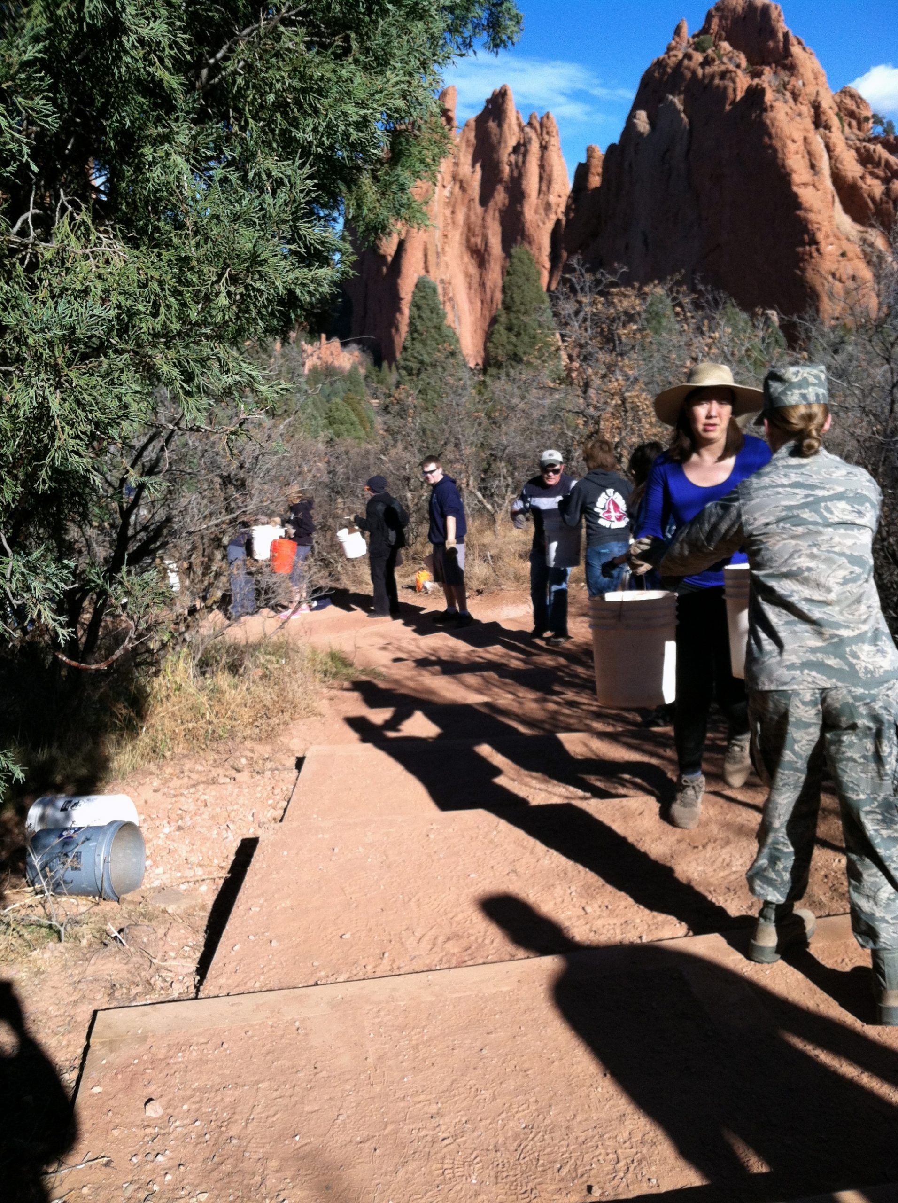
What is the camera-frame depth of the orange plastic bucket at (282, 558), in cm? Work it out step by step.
Opposite edges: (283, 537), (283, 574)
Actual size across the line of sight ≈ 35.3 cm
Size in pixels = 574 - 537 = 37 px
Focal length ≈ 980 px
Distance from the camera = focal length × actual size / size in pixels = 980 × 35.3 / 37 = 935.0 cm
